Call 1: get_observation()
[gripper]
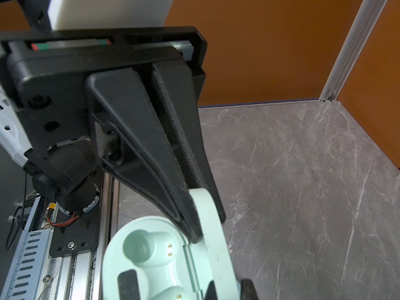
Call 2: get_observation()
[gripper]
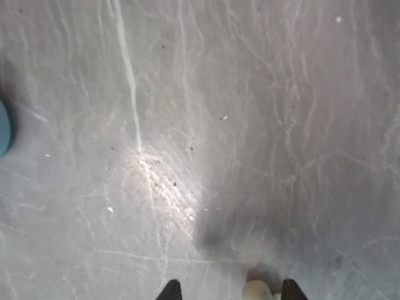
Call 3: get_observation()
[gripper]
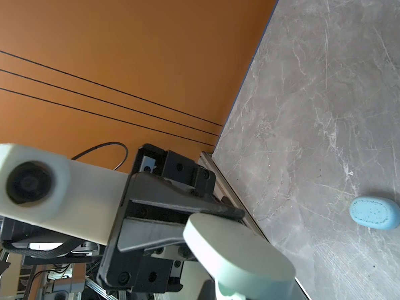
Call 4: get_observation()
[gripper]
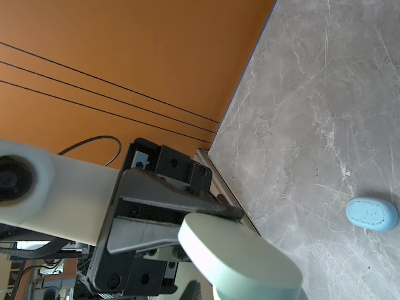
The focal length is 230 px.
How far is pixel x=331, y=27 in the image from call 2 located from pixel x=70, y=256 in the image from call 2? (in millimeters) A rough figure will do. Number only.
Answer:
158
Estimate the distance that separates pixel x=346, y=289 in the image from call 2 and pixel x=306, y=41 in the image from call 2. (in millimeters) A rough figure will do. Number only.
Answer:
109
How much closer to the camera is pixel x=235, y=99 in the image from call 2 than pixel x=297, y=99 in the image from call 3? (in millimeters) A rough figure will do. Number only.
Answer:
362
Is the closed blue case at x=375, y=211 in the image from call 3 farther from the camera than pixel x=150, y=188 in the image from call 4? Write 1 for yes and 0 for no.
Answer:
1
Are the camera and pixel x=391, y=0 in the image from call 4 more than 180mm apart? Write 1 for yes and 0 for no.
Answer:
1
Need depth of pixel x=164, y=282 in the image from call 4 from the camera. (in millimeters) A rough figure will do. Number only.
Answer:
173
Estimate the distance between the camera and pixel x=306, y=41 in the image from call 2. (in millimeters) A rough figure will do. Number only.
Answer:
80
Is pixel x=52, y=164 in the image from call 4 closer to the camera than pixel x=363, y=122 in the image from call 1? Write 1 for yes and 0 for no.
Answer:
1
